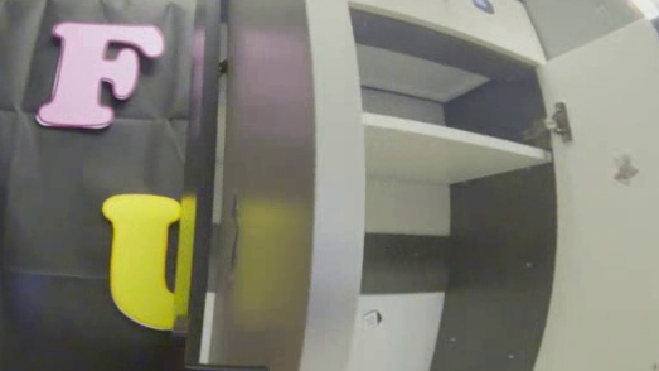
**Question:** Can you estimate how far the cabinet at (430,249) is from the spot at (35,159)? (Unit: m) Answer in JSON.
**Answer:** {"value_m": 0.389}

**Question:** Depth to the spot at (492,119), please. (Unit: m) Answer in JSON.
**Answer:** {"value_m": 0.318}

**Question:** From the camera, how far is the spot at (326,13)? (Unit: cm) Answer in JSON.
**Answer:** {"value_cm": 9.3}

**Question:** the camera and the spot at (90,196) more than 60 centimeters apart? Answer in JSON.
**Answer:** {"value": false}

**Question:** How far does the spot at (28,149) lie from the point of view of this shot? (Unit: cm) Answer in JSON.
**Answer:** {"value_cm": 30.7}

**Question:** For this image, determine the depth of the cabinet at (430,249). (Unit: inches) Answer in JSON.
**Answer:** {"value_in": 14.2}

